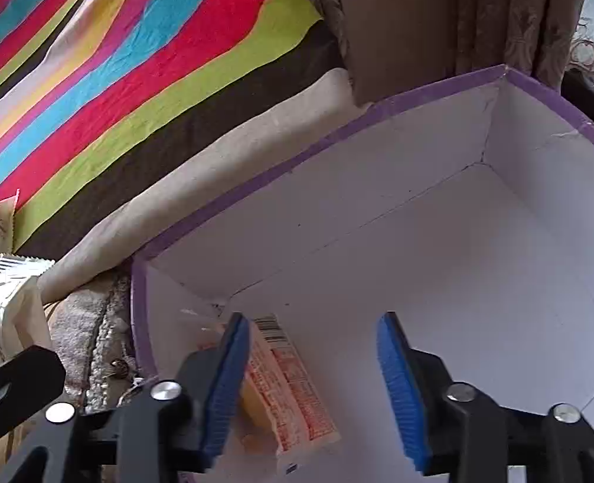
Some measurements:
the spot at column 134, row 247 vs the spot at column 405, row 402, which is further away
spot at column 134, row 247

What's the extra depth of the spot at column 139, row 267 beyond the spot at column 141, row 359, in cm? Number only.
3.0

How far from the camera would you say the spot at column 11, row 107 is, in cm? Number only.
35.9

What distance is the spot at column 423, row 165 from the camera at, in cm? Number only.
28.6

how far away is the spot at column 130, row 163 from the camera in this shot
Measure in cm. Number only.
21.9

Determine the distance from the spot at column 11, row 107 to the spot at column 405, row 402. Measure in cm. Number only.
55.0

